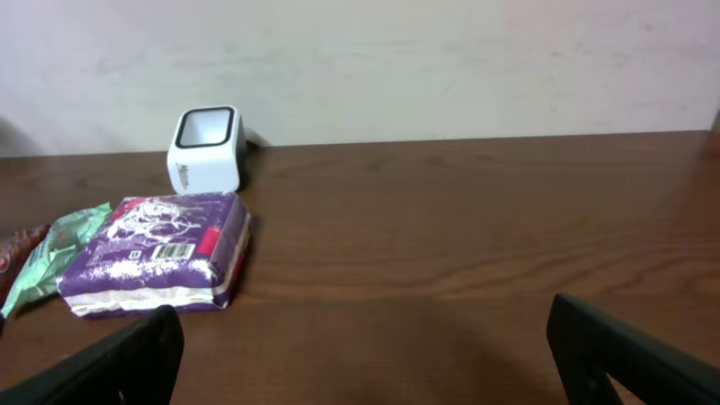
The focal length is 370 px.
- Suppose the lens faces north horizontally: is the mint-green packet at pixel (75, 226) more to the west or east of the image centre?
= west
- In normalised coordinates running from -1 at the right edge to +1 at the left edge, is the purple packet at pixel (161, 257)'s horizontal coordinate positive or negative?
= positive
